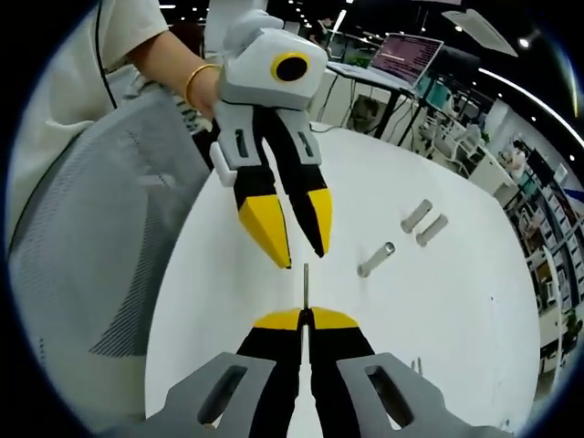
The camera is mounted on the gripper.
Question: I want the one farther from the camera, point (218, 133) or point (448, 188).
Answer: The farther one is point (448, 188).

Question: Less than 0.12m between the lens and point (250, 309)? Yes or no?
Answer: No

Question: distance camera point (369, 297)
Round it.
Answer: About 0.21m from the camera.

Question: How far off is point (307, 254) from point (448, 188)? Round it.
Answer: Around 0.50m.

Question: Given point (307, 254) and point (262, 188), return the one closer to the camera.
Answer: Point (262, 188) is the nearer one.

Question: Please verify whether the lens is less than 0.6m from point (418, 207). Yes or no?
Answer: Yes

